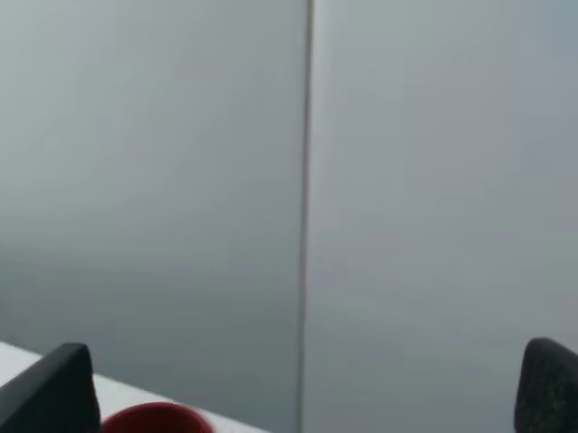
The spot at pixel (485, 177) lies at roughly 44.1 cm from the camera.
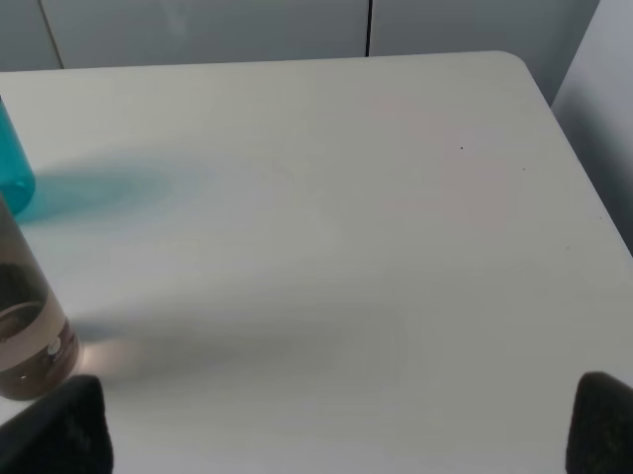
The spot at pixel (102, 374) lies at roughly 40.3 cm from the camera.
